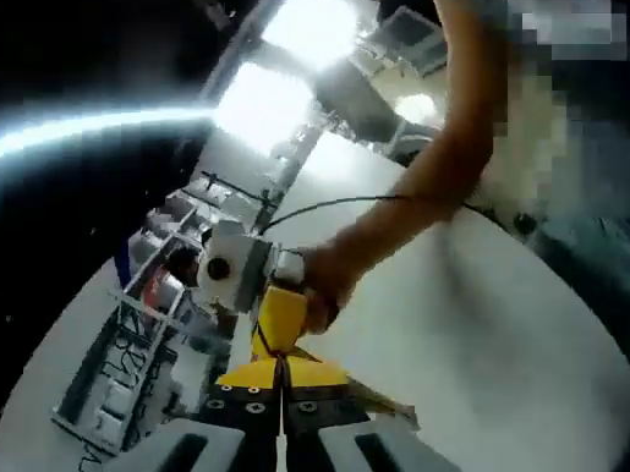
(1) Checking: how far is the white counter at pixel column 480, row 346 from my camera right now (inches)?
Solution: It's 8.3 in away.
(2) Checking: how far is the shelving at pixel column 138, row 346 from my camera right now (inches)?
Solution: It's 91.9 in away.
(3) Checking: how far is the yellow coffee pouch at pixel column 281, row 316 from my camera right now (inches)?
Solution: It's 5.7 in away.
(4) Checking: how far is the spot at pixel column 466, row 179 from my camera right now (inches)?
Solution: It's 12.0 in away.
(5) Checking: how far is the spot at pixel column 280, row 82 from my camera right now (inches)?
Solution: It's 162.9 in away.
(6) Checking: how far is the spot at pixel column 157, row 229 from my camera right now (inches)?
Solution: It's 134.8 in away.
